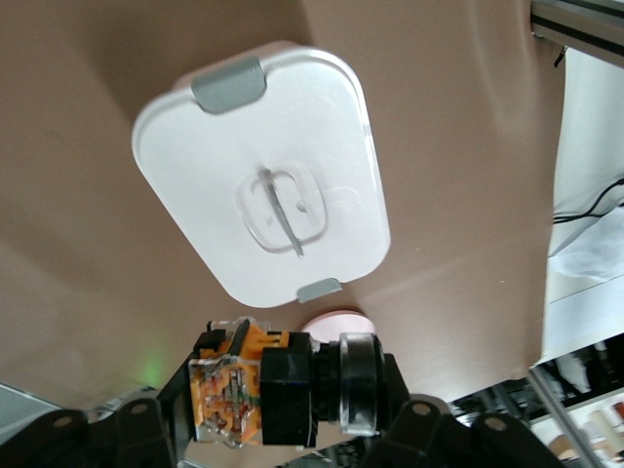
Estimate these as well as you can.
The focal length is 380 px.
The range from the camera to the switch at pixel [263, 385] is 12 cm.
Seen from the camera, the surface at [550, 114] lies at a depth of 62 cm.
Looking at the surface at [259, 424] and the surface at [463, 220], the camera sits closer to the surface at [259, 424].
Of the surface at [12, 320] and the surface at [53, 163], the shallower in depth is the surface at [53, 163].
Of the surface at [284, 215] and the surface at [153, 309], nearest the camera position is the surface at [284, 215].
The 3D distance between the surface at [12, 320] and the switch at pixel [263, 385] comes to 77 cm.
